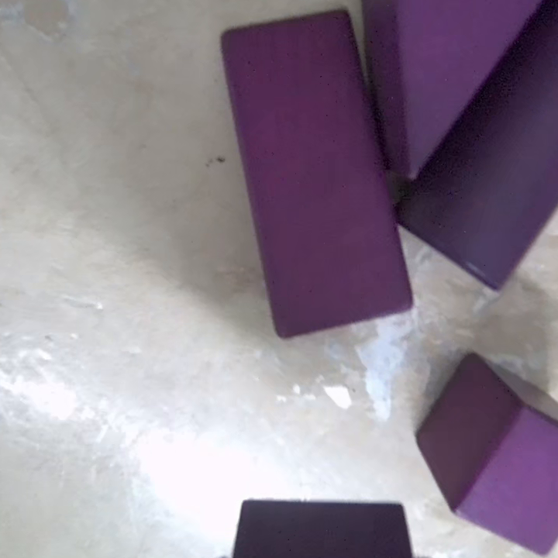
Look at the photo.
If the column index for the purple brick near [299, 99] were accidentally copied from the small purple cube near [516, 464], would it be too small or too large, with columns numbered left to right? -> Too large
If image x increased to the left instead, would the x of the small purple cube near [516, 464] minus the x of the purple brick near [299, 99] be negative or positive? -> Negative
